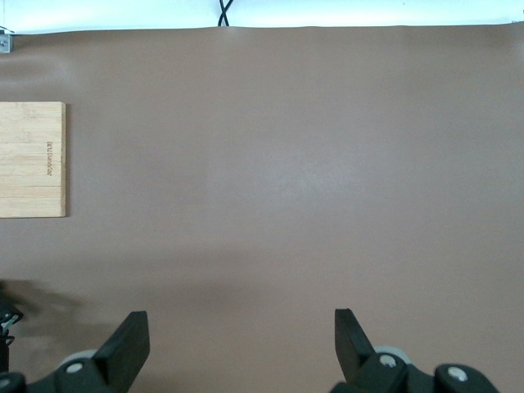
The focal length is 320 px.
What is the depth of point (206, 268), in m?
0.661
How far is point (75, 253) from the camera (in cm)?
65.6
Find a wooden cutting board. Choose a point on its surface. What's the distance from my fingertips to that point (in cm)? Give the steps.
Where the fingertips would meet: pixel (243, 313), depth ~ 16.4 cm
Wooden cutting board: pixel (31, 126), depth ~ 64.5 cm
Forward = object depth - fingertip depth = 64.5 - 16.4 = 48.1 cm
Right of the fingertips ~ -46.8 cm
Down from the fingertips ~ -20.7 cm
Distance = sqrt(forward**2 + right**2 + down**2) = sqrt(48.1**2 + (-46.8)**2 + (-20.7)**2) = 70.2 cm
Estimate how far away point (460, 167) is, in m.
0.675
